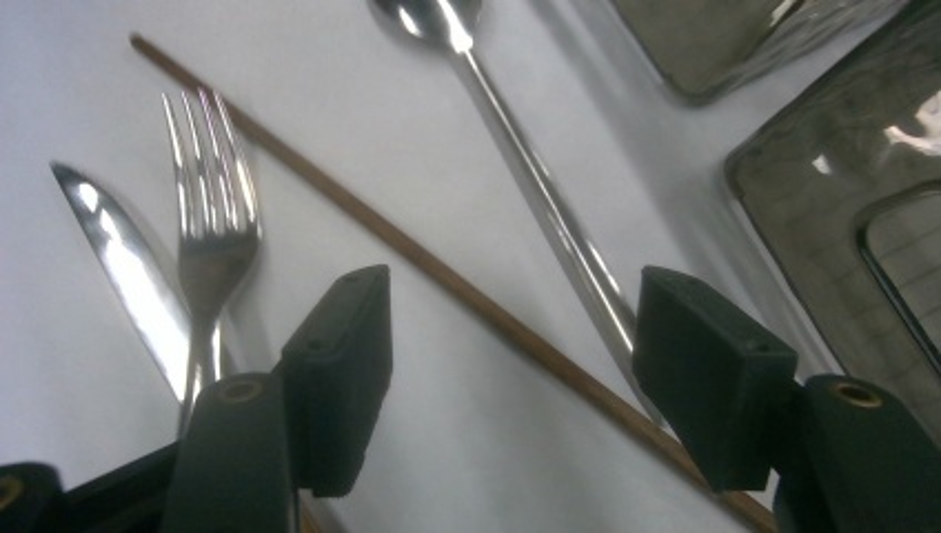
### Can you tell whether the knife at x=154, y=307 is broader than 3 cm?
No.

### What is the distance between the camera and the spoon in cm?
Approximately 16.5 cm.

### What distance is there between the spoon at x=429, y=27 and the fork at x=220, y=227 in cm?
It's about 9.5 cm.

